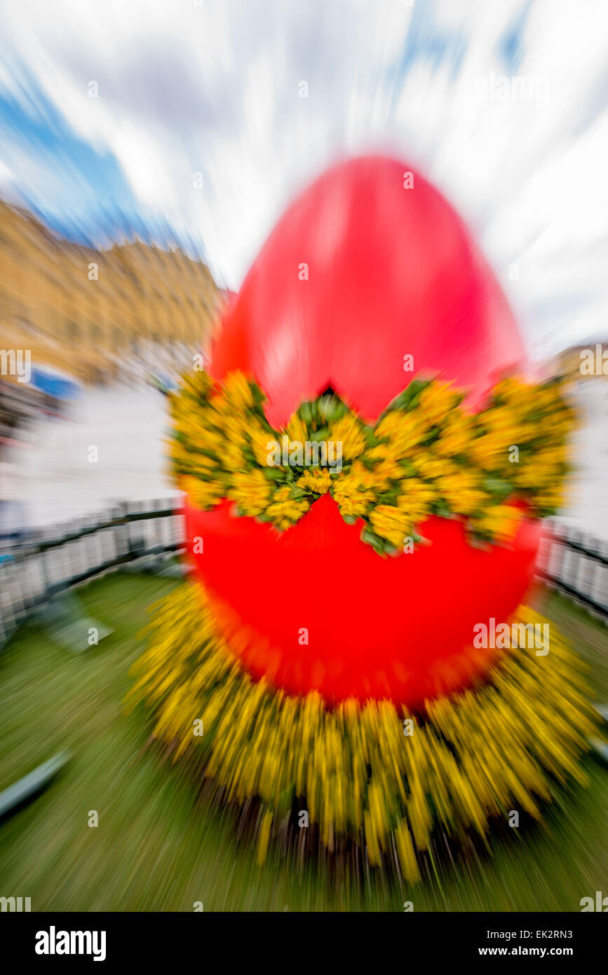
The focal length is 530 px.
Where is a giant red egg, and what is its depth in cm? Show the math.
Position in the image: (357, 344)
Edge pixels: (354, 695), (373, 157)
Size in the image = √((373 − 354)² + (695 − 157)²) = 538 px
True size ≈ 240.0 cm
Depth = focal length × true size ÷ size in the image = 530 × 240.0 ÷ 538 = 236.4 cm
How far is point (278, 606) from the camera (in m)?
2.385
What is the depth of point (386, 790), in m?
2.170
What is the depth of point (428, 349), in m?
2.254
